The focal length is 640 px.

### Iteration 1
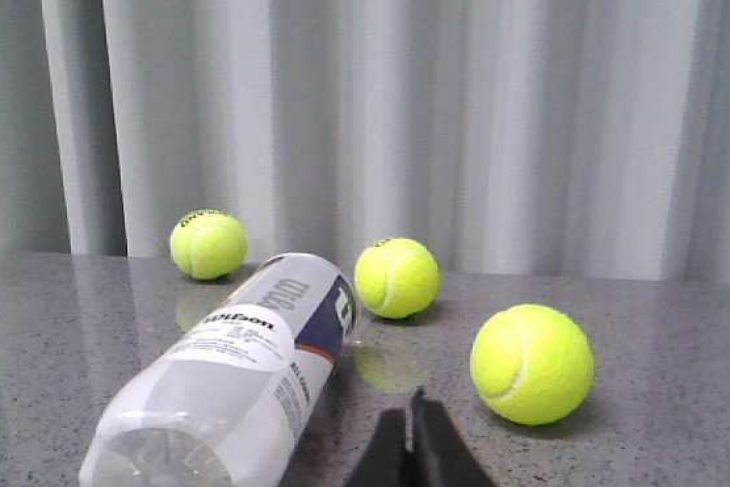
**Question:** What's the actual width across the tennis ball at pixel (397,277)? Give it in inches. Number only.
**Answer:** 2.7


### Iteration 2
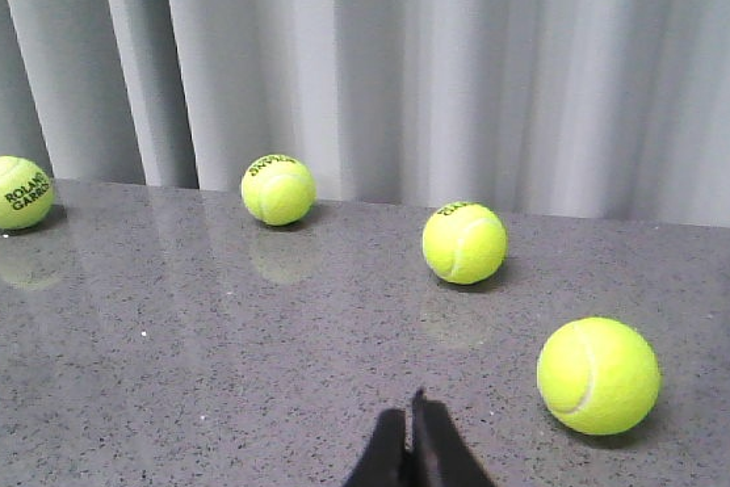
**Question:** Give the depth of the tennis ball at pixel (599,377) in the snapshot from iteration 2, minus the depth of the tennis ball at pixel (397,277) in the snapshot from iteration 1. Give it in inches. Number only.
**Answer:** -5.8

